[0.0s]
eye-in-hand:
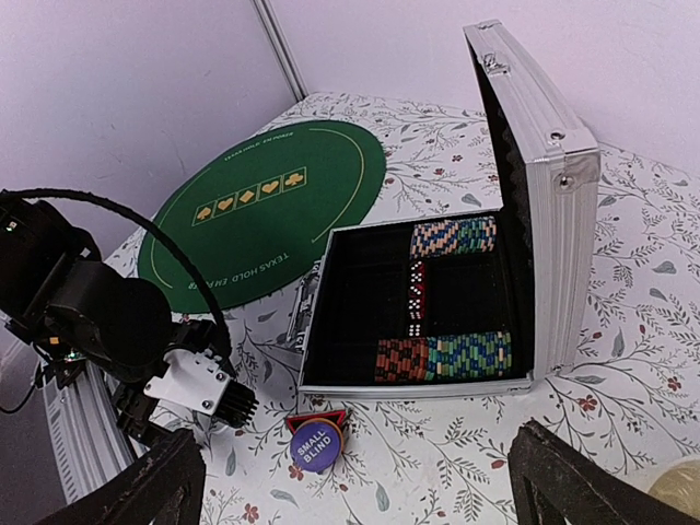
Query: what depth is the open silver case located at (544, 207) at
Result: 136 mm
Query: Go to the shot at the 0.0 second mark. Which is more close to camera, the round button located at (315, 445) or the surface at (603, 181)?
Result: The round button located at (315, 445)
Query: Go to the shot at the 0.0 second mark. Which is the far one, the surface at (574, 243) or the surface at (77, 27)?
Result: The surface at (77, 27)
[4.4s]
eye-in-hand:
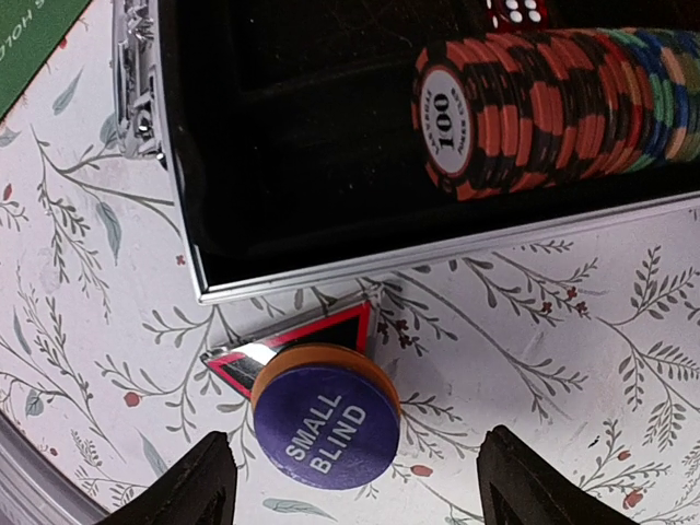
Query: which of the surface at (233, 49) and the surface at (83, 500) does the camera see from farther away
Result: The surface at (83, 500)
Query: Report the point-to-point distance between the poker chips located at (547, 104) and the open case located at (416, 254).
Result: 43 mm
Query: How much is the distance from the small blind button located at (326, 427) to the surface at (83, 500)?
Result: 199 mm
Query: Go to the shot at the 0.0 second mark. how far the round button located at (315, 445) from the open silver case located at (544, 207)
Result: 265 mm
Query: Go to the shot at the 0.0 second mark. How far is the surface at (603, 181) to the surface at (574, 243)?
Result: 363 mm
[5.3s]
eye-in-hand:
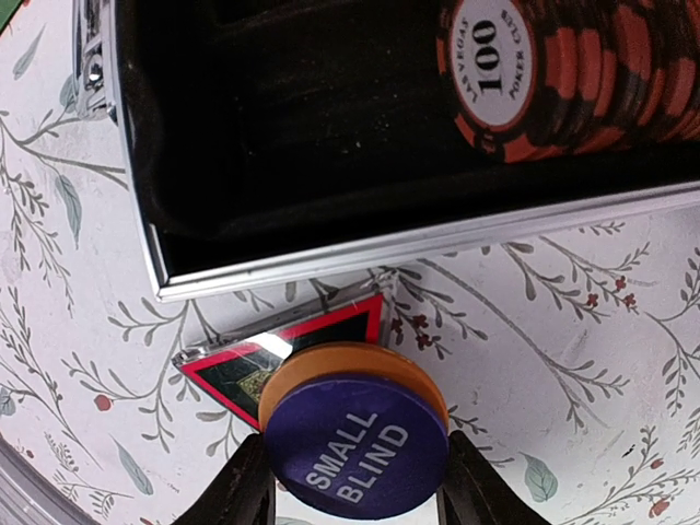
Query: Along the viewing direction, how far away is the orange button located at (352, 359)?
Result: 82 mm
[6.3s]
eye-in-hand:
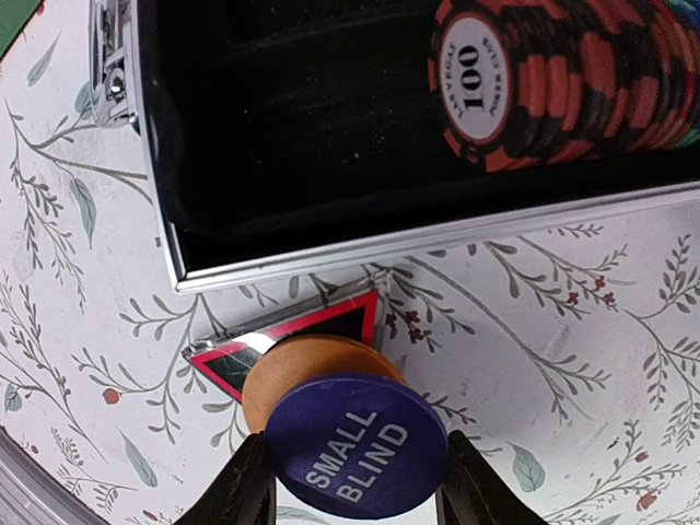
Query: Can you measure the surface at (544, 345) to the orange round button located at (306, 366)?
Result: 69 mm
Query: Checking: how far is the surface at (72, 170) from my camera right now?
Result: 109 mm
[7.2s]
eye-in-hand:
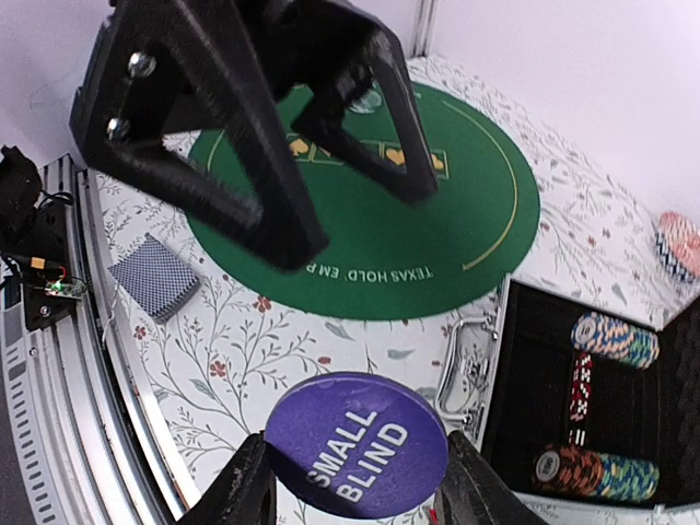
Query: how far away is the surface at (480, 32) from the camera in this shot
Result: 596 mm
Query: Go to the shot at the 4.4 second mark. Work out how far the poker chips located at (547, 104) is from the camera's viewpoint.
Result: 63 mm
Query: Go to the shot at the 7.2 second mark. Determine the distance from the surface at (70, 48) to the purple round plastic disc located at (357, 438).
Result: 594 mm
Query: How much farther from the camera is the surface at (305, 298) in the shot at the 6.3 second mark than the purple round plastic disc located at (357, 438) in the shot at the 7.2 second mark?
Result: 24 mm
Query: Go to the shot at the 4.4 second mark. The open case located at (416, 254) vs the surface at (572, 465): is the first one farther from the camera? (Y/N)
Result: N
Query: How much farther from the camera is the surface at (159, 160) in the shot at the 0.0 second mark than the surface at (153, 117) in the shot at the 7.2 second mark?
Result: 652 mm
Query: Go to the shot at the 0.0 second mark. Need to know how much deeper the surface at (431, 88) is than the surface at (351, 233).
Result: 190 mm
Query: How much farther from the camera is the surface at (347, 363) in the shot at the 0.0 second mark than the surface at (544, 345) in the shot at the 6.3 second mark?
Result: 255 mm
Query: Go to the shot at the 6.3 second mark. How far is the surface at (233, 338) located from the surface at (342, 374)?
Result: 37 mm
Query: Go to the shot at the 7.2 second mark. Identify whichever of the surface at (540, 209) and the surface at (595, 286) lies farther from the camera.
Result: The surface at (540, 209)
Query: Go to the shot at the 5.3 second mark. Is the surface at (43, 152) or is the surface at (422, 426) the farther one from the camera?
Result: The surface at (43, 152)
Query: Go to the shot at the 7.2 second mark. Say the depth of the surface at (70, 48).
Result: 362 mm
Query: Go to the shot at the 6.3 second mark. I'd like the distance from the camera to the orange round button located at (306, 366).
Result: 92 mm
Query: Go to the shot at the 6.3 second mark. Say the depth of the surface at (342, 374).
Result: 80 mm
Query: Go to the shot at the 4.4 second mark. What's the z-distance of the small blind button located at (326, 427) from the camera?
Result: 105 mm
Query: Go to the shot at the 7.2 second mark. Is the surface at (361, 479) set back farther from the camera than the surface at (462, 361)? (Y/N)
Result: N
